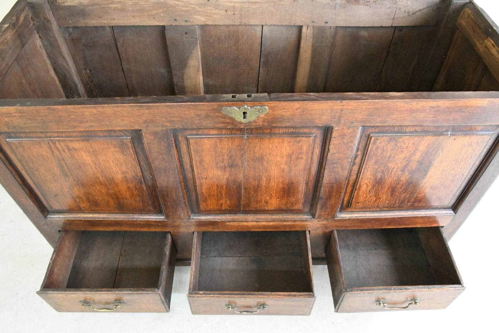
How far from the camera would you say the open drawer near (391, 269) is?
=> Around 146 cm.
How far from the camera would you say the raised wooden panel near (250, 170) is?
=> Around 124 cm.
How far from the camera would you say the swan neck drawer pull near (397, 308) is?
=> Around 135 cm.
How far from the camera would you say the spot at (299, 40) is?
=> Around 155 cm.
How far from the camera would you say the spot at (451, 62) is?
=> Around 149 cm.
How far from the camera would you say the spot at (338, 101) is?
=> Around 110 cm.
